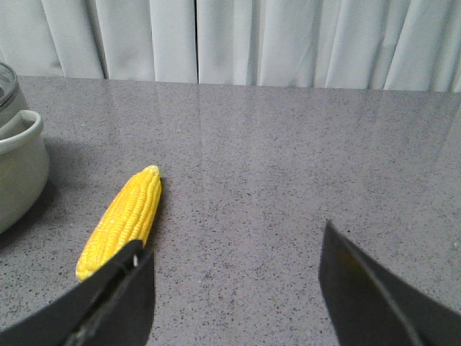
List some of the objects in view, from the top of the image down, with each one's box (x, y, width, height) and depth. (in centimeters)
1. gray pot: [0, 110, 49, 123]; 37.4 cm
2. yellow corn cob: [76, 166, 85, 115]; 35.6 cm

